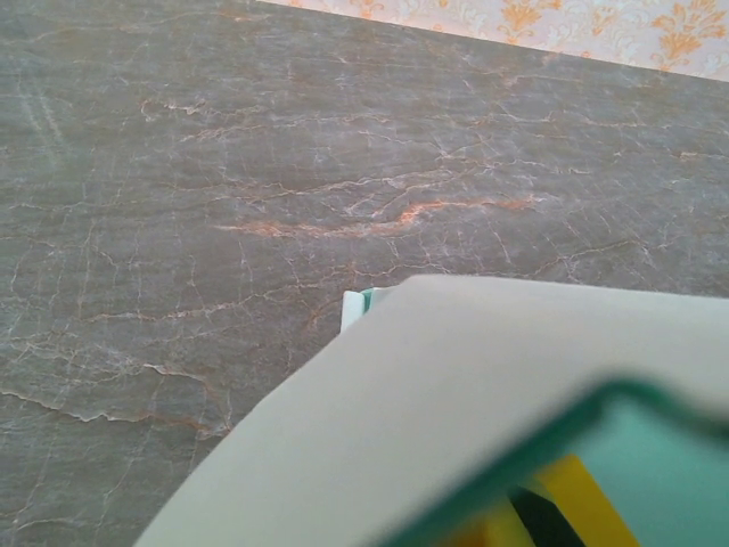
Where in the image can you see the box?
(456, 389)

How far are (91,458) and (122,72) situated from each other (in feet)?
0.917

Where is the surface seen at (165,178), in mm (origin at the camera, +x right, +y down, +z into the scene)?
(-105, -52, 242)

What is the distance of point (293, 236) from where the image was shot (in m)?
0.220

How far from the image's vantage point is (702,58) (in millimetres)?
403

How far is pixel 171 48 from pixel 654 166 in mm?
364

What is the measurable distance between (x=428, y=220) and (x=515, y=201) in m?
0.058

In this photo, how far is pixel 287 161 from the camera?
0.861 feet

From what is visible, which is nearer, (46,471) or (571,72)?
(46,471)

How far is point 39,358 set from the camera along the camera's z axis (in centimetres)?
16.5

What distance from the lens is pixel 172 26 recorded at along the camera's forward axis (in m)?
0.377

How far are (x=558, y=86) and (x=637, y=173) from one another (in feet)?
0.397

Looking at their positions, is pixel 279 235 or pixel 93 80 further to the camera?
pixel 93 80

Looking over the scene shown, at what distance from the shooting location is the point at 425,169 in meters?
0.269

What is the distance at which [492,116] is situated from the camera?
1.052 feet

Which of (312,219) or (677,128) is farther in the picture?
(677,128)

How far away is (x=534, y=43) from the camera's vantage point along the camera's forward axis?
16.59 inches

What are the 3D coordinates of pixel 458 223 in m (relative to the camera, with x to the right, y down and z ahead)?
(0.053, -0.027, 0.238)
